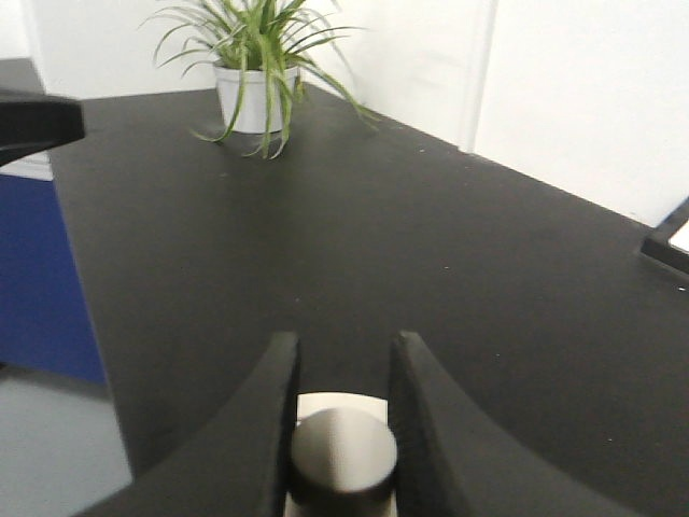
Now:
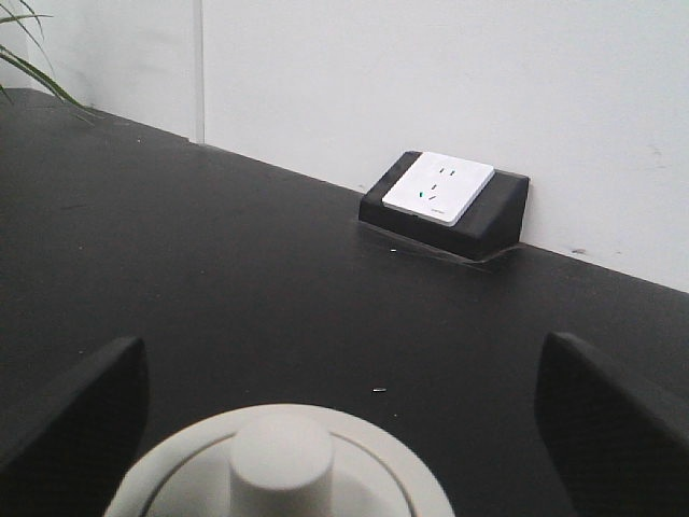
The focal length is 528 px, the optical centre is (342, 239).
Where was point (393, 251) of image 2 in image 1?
[681, 290]
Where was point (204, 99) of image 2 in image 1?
[478, 116]
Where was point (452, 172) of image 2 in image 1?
out of view
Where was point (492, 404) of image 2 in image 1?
out of view
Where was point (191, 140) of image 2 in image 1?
[461, 149]
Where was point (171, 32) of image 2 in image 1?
[455, 57]
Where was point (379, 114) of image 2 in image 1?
[664, 158]
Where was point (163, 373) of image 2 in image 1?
[555, 375]
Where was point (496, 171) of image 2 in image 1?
out of view
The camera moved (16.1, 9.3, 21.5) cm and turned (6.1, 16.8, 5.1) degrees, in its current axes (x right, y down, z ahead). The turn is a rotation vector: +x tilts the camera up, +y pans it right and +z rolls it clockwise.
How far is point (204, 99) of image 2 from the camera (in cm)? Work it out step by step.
In image 1: (478, 116)
Lens distortion: small
Corrected for the turn = (478, 116) rotated by (-6.1, -16.8, -5.1) degrees = (311, 173)
Shift in x = 311 − 204 = 107 px
Pixels from centre = 311 − 342 = -31 px
Depth = (focal length × move right − pixels from centre × move ahead) ÷ shift = (528 × 16.1 − (-31) × 21.5) ÷ 107 = (8500.8 − (-666.5)) ÷ 107 = 9167.3 ÷ 107 = 85.7 cm
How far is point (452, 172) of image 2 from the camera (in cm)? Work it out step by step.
In image 1: out of view, so can't triangulate
Depth by eye ≈ 54.0 cm
